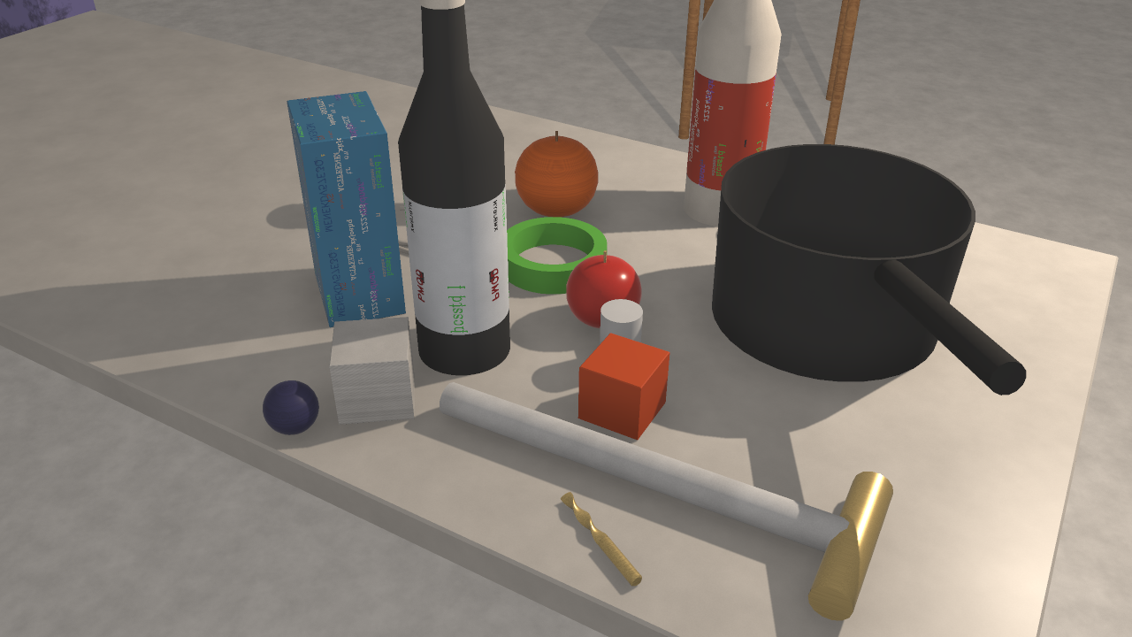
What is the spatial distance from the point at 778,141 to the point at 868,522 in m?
2.114

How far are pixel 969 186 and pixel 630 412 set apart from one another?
197.9 cm

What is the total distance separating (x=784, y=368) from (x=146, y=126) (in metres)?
0.831

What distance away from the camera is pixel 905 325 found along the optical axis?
2.448ft

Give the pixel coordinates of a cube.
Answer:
[623,385]

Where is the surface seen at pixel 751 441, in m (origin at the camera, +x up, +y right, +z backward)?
(-0.090, 0.136, -0.713)

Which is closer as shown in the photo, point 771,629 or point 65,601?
point 771,629

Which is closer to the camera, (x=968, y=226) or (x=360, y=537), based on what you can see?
(x=968, y=226)

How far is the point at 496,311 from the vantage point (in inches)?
29.77

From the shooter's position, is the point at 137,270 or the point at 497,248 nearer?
the point at 497,248

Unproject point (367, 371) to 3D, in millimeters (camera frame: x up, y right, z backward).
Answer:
(-38, -143, -699)

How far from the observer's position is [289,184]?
1.046 meters

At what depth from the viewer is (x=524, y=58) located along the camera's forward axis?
122.33 inches

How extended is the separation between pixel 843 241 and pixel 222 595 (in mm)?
970

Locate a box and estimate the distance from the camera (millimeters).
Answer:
(348, 205), 770 millimeters

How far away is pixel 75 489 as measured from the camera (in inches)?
59.51

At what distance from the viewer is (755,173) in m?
0.859

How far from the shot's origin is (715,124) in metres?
0.919

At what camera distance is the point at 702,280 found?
2.928ft
